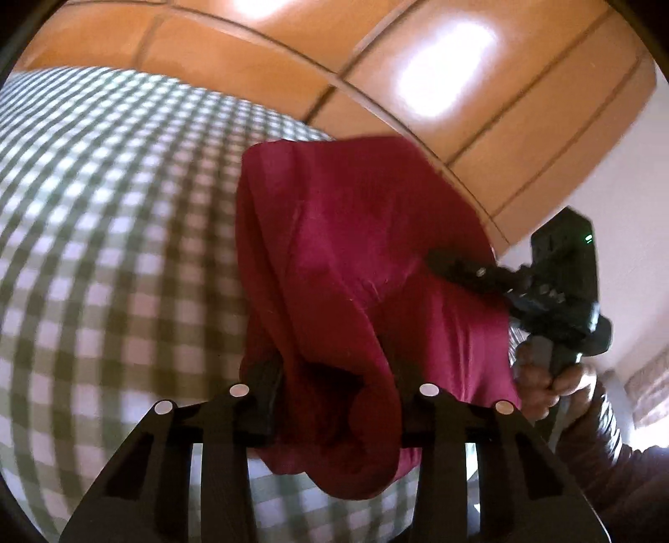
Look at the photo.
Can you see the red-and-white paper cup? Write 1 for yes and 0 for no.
0
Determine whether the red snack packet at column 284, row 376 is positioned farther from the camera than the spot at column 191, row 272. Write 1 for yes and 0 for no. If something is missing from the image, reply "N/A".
N/A
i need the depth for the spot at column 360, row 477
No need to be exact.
Roughly 70 mm
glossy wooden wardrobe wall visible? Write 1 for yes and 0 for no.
1
